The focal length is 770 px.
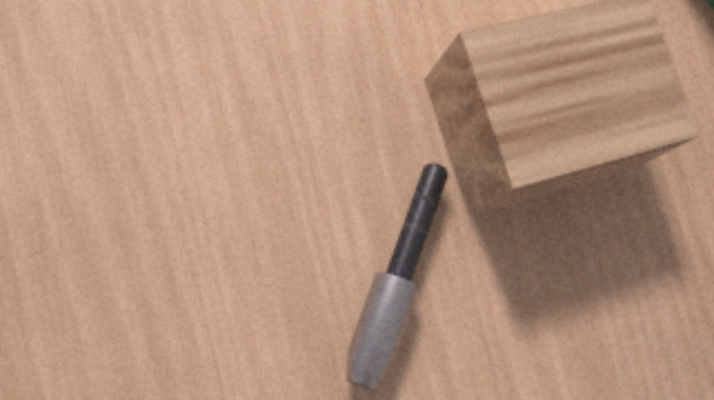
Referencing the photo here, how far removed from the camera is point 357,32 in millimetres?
198

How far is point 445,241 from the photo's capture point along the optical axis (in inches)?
7.47

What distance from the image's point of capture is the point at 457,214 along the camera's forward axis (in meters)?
0.192

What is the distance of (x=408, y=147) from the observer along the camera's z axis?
19.3 cm

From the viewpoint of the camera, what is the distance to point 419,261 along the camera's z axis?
187 millimetres

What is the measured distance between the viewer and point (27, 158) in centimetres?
17.4

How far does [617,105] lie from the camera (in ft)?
0.580
